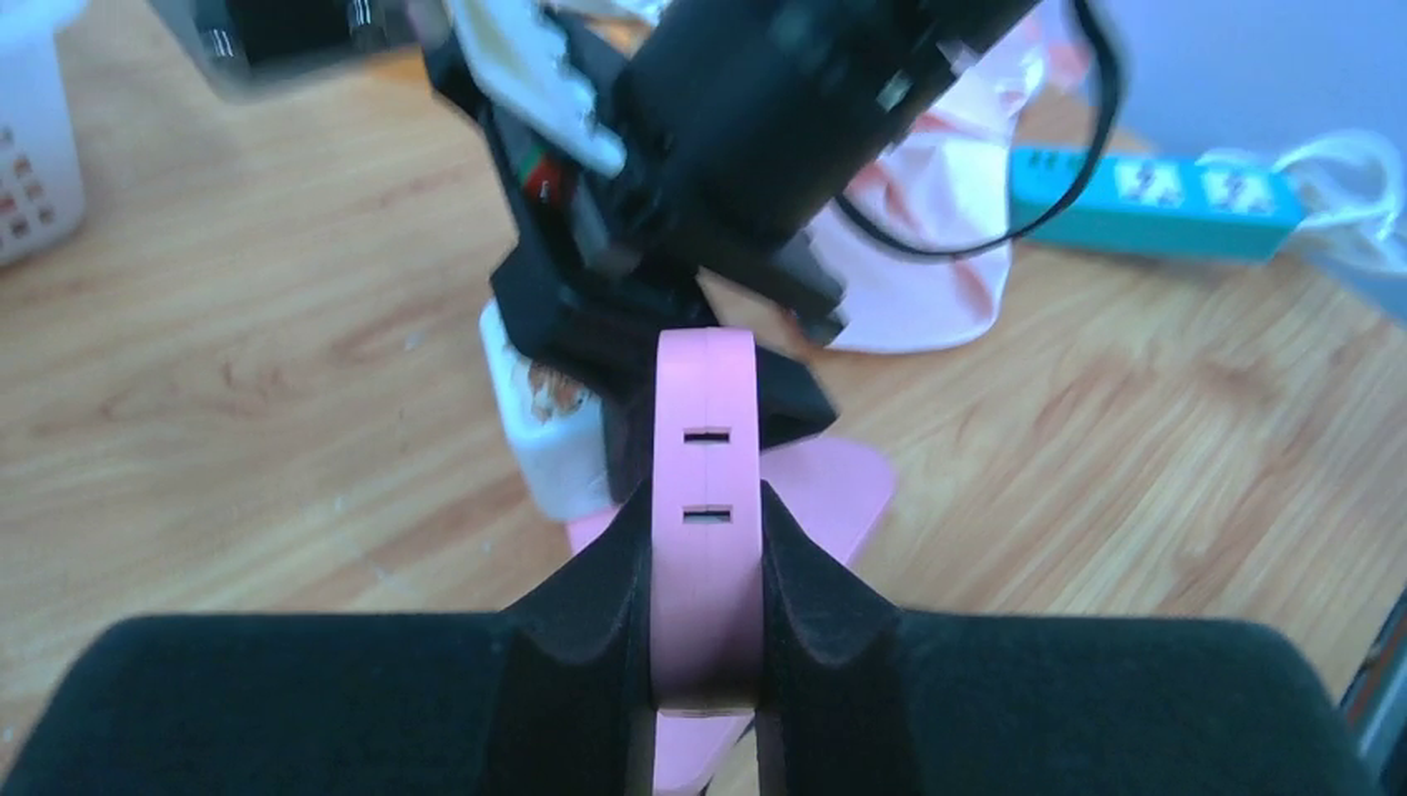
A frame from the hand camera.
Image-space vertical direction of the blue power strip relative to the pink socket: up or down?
Up.
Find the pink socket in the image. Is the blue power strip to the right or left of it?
Right.
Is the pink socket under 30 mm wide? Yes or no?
Yes.
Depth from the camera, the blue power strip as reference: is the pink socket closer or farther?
Closer.
